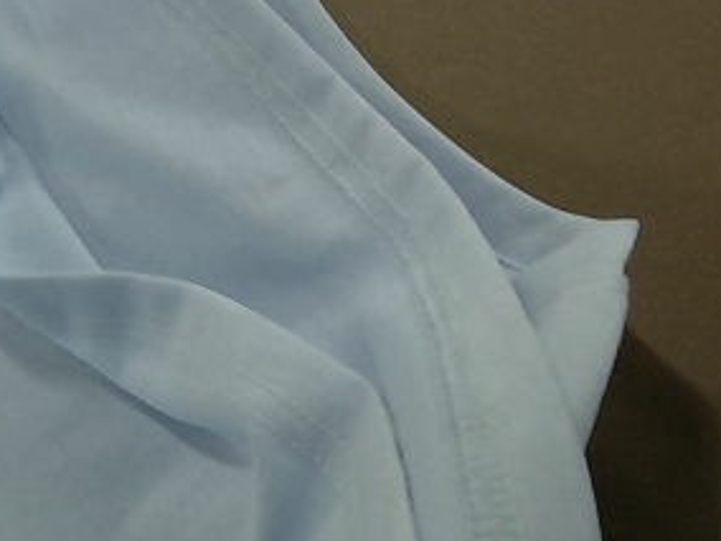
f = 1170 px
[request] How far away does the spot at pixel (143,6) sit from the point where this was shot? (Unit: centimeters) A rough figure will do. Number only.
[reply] 31
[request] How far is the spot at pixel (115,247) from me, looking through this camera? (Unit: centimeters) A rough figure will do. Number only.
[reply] 31
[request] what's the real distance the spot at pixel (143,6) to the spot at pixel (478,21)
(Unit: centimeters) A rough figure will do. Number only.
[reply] 9
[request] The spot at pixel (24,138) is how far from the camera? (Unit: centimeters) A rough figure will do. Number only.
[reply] 31
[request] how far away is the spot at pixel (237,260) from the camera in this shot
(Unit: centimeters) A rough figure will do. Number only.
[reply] 30
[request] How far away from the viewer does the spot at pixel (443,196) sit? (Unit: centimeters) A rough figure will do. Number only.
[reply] 28
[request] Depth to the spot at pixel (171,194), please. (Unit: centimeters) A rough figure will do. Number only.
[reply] 31
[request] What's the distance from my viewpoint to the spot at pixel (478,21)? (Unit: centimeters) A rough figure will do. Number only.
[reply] 30
